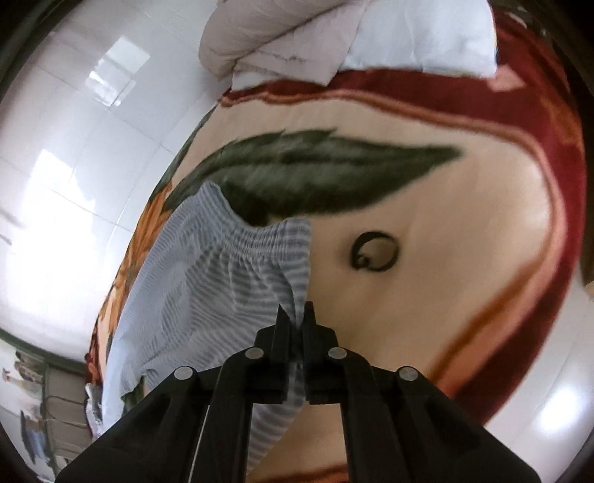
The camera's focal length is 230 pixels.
Between the surface at 287,58 and the surface at 273,196, the one that lies farther from the camera is the surface at 287,58.
The range from the camera to the surface at 281,153 is 10.2 inches.
The distance between the camera and the surface at 490,307 comes out to 3.8 inches.
The z-distance from the camera to the surface at 324,412 is 5.1 inches.
The distance between the lens and the surface at 486,210 is 4.5 inches.
